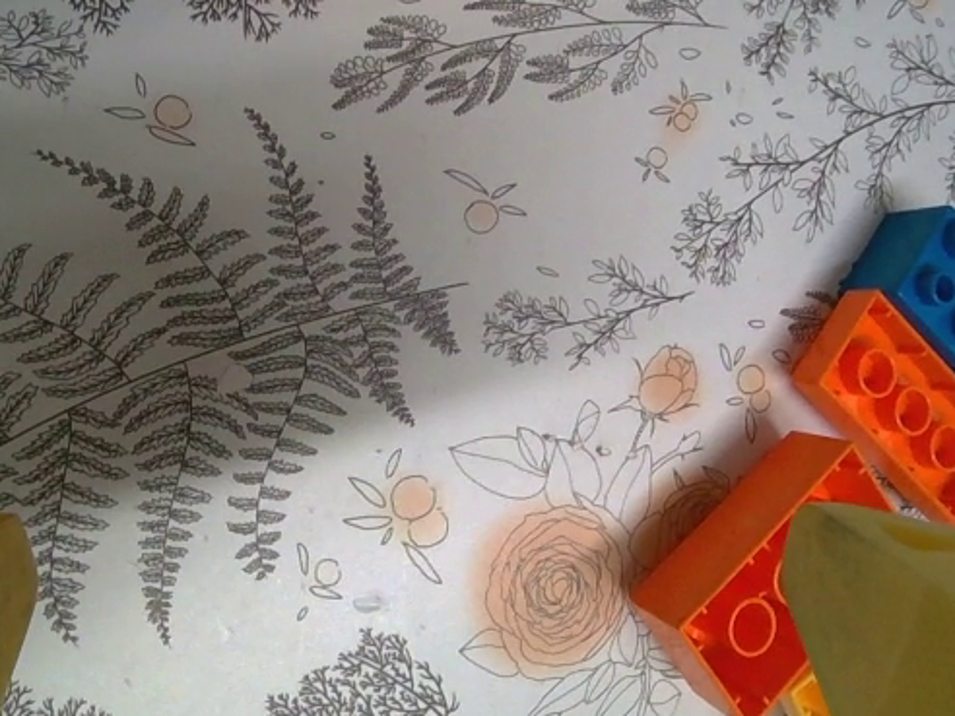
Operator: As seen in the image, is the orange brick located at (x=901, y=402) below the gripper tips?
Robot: No.
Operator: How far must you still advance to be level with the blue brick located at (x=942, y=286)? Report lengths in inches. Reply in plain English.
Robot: The forward distance from the fingertips along the gripper's pointing direction to the blue brick located at (x=942, y=286) is 4.3 inches.
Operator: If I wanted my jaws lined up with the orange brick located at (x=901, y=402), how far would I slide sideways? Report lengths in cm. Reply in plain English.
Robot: Seen from the wrist camera, the orange brick located at (x=901, y=402) is offset from the fingertips by 13.7 centimeters to the right.
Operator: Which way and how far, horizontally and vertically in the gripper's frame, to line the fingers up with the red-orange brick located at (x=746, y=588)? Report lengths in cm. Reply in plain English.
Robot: To center the red-orange brick located at (x=746, y=588) on the tool axis, the gripper moves 7.9 centimeters to the right and 6.9 centimeters down.
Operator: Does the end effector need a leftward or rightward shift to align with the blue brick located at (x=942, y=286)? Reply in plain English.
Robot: The lateral correction needed for the blue brick located at (x=942, y=286) is to the right.
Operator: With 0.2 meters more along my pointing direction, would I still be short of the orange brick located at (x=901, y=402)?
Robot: no
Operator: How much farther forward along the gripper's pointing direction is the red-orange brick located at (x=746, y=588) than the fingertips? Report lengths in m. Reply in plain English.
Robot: The gripper's remaining advance to be level with the red-orange brick located at (x=746, y=588) is 0.053 meters.
